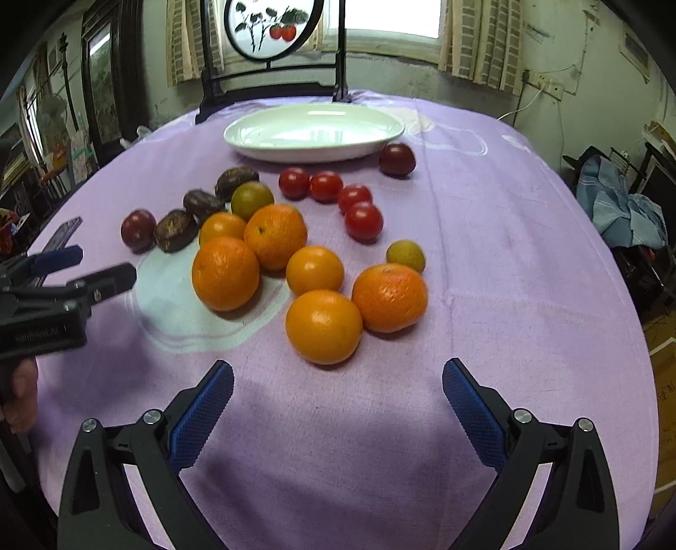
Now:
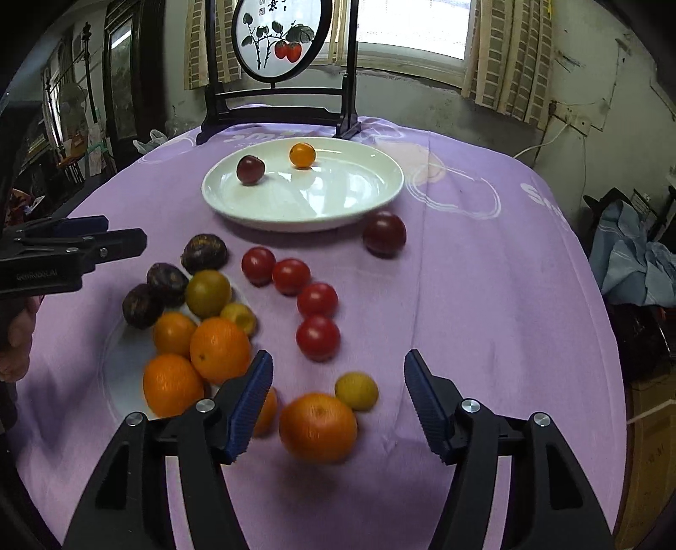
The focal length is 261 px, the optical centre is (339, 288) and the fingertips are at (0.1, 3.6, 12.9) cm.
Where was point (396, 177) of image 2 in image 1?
[396, 123]
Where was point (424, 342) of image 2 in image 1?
[449, 229]
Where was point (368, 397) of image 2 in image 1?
[418, 259]
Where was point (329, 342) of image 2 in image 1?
[374, 222]
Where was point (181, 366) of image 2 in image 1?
[238, 242]
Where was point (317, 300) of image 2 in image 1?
[356, 196]
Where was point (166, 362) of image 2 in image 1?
[221, 241]
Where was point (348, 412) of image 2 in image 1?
[411, 269]
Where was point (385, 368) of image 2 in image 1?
[424, 246]
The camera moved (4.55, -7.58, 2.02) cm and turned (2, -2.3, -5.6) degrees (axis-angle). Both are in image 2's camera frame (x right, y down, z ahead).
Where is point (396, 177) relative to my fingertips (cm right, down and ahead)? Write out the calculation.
In image 1: (396, 123)
Lens distortion: too large to triangulate
Depth ≈ 30.6 cm
Right of the camera ≈ 7.3 cm
Down from the camera ≈ -14.1 cm
From the fingertips = (right, down, depth) - fingertips = (7.3, -14.1, 30.6) - (0.1, 3.6, 12.9) = (7.2, -17.7, 17.7) cm
Would closing now pinch that exact spot? no
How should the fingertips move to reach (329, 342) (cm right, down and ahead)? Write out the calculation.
In image 1: (374, 222)
Lens distortion: small
Without the rotation = (374, 222) rotated by (-2, 2.3, 5.6) degrees = (390, 235)
Parallax in y = 235 - 342 = -107 px
Pixels from centre = 235 - 288 = -53 px
Depth = (focal length · move down - pixels from centre · move ahead) / parallax = (261 · (-7.58) - (-53) · 2.02) / (-107) = (-1978.38 - (-107.06)) / (-107) = -1871.32 / (-107) = 17.5 cm
Right of the camera = (x - centre x) · depth / focal length = (329 - 339) · 17.5 / 261 = -0.7 cm
Down from the camera = (y - centre y) · depth / focal length = (342 - 288) · 17.5 / 261 = 3.6 cm
From the fingertips = (right, down, depth) - fingertips = (-0.7, 3.6, 17.5) - (0.1, 3.6, 12.9) = (-0.8, 0.0, 4.6) cm
Would closing now pinch that exact spot? no
